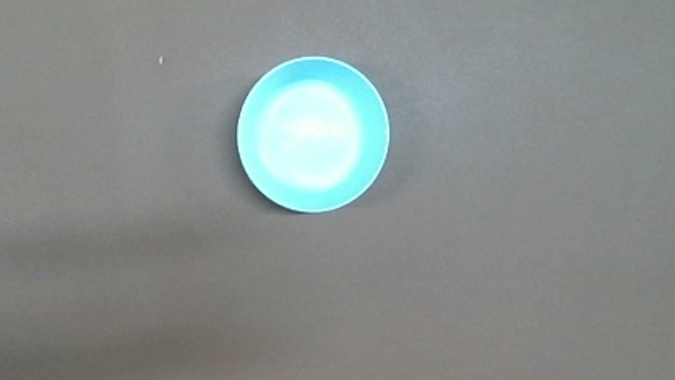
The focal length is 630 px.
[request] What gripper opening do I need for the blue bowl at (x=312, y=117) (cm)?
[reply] 12 cm
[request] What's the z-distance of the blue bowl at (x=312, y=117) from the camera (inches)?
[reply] 21 in
